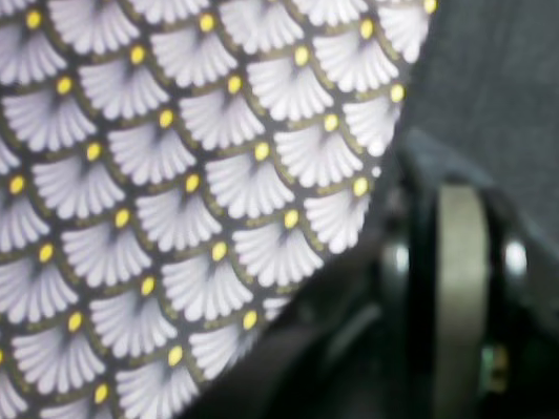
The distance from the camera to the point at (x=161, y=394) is 21.8 cm.
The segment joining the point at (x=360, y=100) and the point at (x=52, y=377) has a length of 15.1 cm.
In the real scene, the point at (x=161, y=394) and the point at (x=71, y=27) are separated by 14.2 cm, point to point.
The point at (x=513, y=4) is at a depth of 22.0 cm.
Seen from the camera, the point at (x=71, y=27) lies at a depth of 25.1 cm.
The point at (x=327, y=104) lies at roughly 22.7 cm from the camera.
